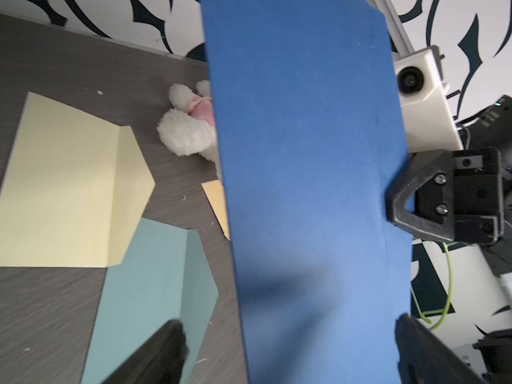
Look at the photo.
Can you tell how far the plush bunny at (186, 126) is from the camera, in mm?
Approximately 418 millimeters.
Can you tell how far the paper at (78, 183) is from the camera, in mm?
Approximately 343 millimeters.
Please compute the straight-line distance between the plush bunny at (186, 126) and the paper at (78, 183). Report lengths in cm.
Approximately 16.6 centimeters.
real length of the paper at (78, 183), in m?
Approximately 0.216 meters.
